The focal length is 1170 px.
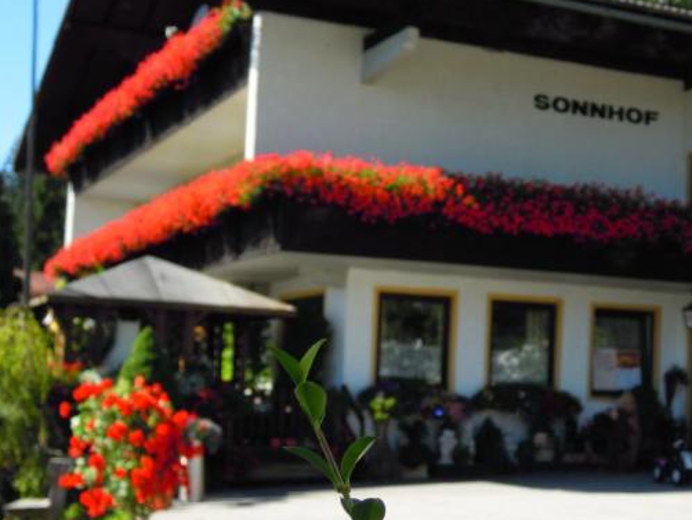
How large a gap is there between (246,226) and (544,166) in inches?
215

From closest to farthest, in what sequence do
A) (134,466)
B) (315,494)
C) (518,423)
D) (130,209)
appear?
(134,466) < (315,494) < (518,423) < (130,209)

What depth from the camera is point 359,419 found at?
17.0 meters

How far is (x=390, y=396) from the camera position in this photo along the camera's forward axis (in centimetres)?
1741

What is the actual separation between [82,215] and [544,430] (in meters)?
14.8

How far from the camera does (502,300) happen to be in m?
19.0

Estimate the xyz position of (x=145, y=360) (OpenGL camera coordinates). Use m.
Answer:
(-2.57, -1.31, -15.54)

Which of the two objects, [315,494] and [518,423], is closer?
[315,494]

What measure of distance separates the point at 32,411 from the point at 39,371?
2.04ft

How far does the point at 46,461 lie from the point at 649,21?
1105cm

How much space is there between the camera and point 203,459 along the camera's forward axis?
15635 millimetres

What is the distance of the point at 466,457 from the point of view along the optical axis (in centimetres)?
1771

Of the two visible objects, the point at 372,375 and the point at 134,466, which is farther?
the point at 372,375

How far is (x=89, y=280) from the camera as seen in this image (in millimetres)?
16547

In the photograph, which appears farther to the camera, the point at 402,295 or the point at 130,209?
the point at 130,209

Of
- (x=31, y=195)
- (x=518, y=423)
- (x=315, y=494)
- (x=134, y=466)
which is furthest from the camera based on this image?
(x=31, y=195)

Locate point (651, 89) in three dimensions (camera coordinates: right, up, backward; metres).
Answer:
(5.44, 3.06, -20.67)

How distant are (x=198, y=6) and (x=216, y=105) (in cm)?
395

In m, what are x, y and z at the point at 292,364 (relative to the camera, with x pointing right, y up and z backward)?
(-0.06, -0.12, -1.41)

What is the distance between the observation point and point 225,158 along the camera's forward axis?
24.6 metres

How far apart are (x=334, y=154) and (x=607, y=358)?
5792mm

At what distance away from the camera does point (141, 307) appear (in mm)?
16312

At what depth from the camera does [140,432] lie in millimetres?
10448
